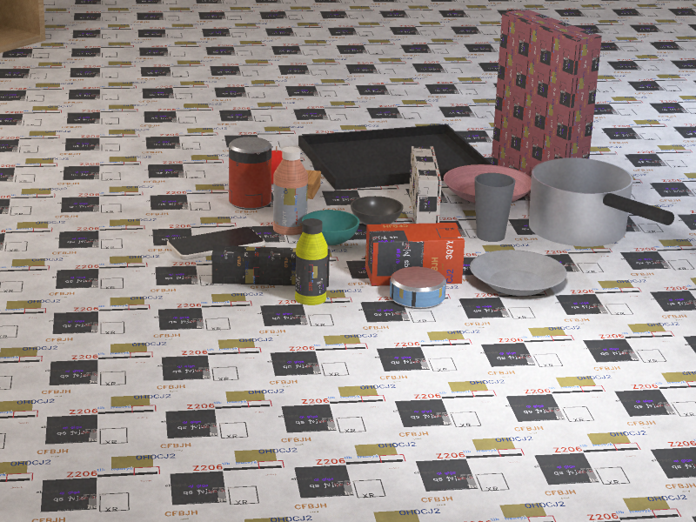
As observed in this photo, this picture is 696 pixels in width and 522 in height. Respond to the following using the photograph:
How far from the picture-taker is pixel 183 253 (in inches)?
96.06

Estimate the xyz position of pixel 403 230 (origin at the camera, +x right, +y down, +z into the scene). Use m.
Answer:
(0.086, -0.048, 2.385)

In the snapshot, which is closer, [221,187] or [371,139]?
[221,187]

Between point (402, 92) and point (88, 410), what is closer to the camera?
point (88, 410)

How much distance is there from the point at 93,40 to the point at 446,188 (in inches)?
45.95

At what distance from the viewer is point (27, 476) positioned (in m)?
1.846

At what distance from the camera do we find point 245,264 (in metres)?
2.347

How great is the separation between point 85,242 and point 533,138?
820 millimetres

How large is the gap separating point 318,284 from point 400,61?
1290 millimetres

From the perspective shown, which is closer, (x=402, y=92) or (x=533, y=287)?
(x=533, y=287)

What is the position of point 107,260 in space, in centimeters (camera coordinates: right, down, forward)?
(-38.3, -0.1, 242.6)

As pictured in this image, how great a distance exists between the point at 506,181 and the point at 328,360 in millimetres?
568

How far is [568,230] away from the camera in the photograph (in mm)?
2529

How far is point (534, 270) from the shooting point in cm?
242.7

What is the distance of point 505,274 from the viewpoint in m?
2.415

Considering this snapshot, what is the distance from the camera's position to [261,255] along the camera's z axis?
2.344 meters

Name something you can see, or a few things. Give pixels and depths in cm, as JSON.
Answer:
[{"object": "bowl", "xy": [377, 210], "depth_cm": 262.7}]

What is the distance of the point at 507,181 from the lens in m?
2.543
